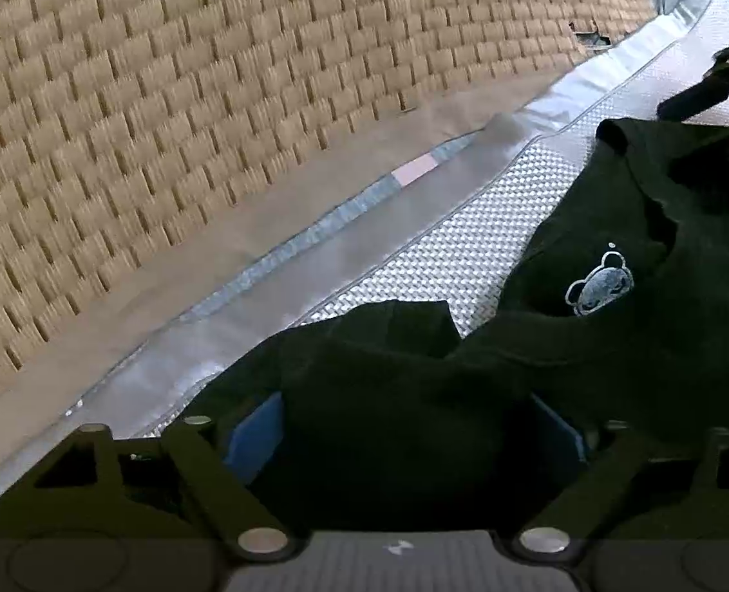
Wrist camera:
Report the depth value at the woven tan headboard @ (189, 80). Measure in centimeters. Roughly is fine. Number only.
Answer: 17
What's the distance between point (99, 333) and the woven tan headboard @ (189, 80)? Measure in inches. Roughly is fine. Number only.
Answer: 4
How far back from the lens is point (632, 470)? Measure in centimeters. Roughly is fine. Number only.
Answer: 7
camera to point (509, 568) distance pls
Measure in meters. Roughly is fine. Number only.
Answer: 0.05
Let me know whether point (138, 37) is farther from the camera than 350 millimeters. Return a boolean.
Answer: false
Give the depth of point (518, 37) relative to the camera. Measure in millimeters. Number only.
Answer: 245
